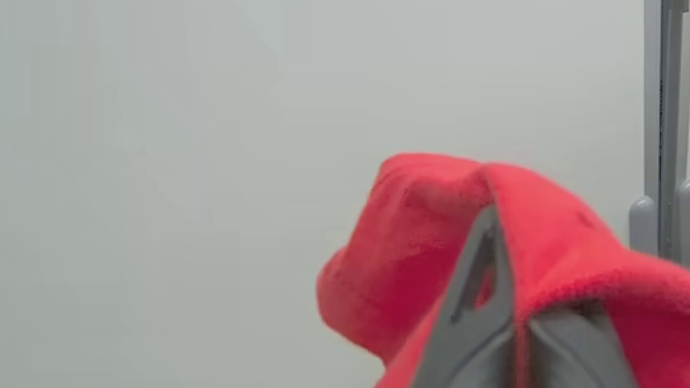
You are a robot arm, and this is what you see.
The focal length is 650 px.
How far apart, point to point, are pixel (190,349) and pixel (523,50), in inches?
17.1
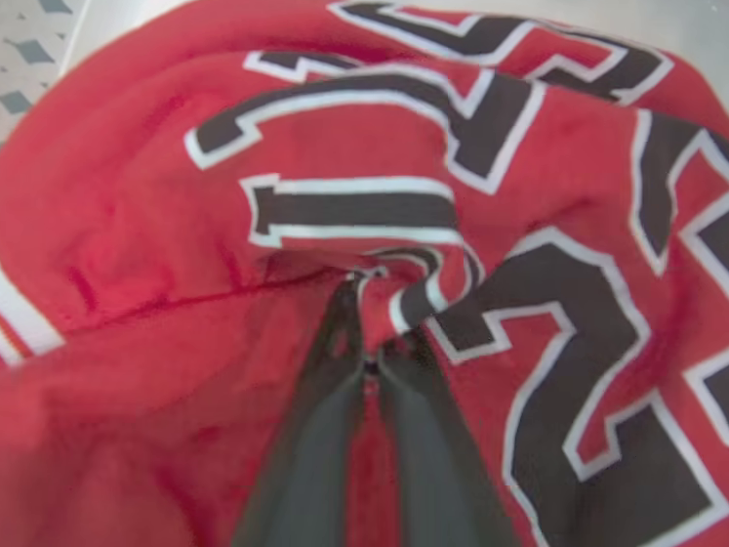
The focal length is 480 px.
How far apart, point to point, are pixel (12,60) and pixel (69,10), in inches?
0.7
